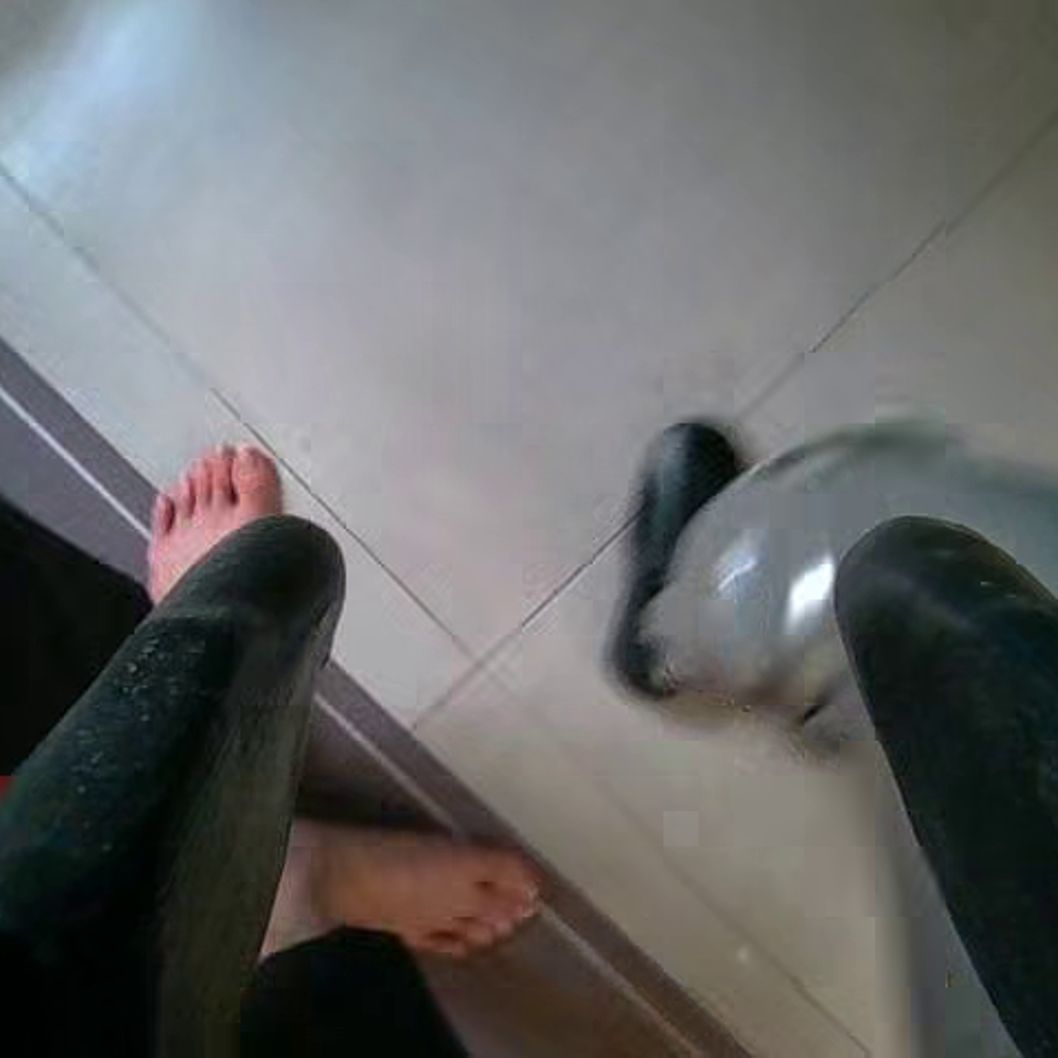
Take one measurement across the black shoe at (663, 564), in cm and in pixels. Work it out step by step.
Real span ≈ 18.8 cm
Edges: (626, 684), (707, 425)
Apparent span = √((707 − 626)² + (684 − 425)²) = 271 px
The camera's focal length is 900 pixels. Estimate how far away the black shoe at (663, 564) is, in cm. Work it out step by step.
Distance = focal length × real span ÷ apparent span = 900 × 18.8 ÷ 271 = 62.4 cm
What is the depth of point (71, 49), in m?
0.66
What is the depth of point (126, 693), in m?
0.07
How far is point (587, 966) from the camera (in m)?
0.66
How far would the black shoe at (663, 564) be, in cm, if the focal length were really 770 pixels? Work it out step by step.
Distance = focal length × real span ÷ apparent span = 770 × 18.8 ÷ 271 = 53.4 cm
